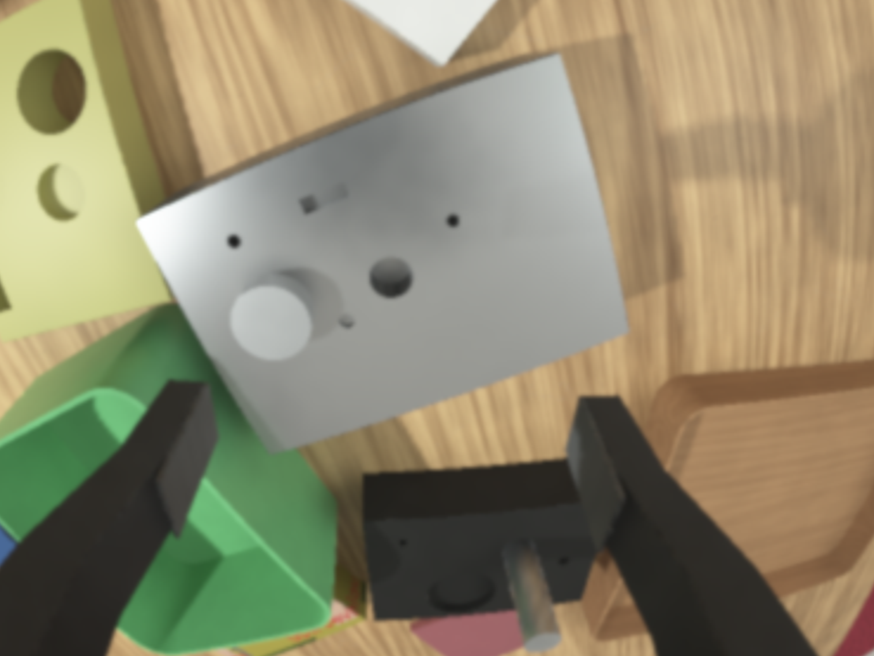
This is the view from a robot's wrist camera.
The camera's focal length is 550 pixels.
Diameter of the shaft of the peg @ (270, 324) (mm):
31
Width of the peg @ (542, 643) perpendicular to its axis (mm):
20
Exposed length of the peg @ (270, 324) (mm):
13
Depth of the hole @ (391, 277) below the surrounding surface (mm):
15
